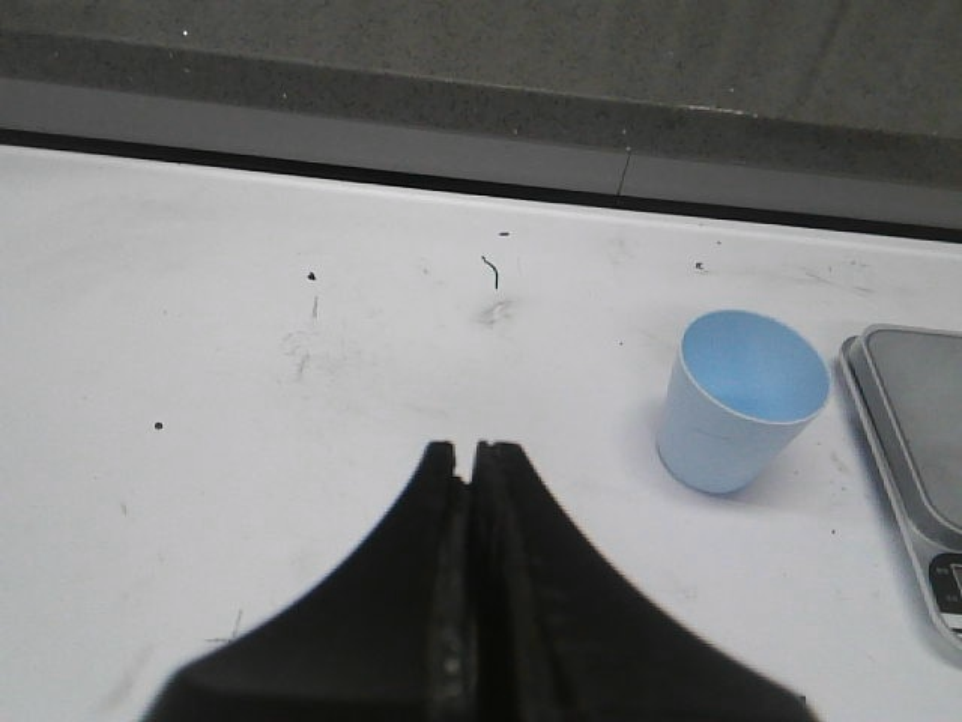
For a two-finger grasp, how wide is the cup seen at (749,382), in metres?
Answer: 0.10
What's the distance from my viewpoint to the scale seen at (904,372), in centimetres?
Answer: 44
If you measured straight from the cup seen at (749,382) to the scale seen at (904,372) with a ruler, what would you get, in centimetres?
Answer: 10
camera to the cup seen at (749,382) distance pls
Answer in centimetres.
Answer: 43
